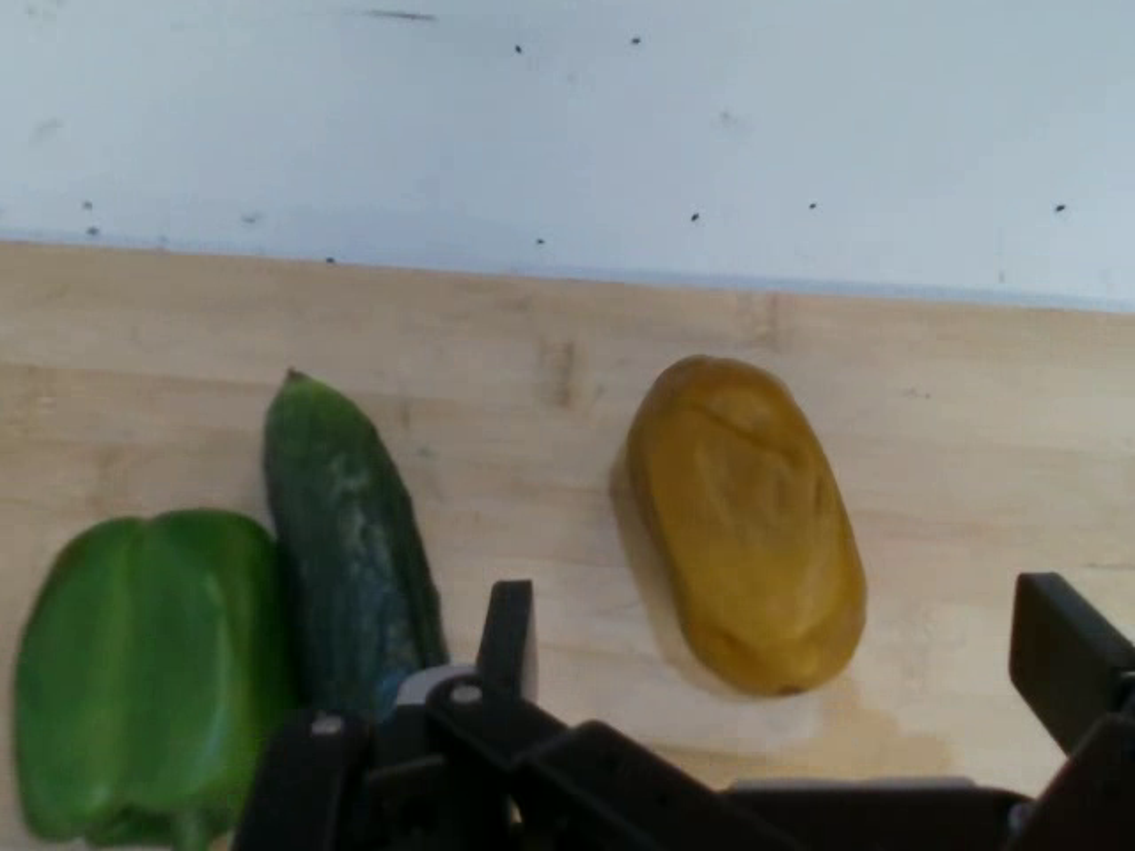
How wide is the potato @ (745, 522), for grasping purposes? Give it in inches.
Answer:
1.8 inches
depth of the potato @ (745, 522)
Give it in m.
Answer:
0.260 metres
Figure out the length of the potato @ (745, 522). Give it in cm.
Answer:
9.1 centimetres
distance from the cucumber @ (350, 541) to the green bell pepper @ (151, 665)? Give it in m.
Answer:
0.056 metres
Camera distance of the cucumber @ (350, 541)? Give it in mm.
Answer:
283 millimetres
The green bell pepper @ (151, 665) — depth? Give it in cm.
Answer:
25.6 centimetres
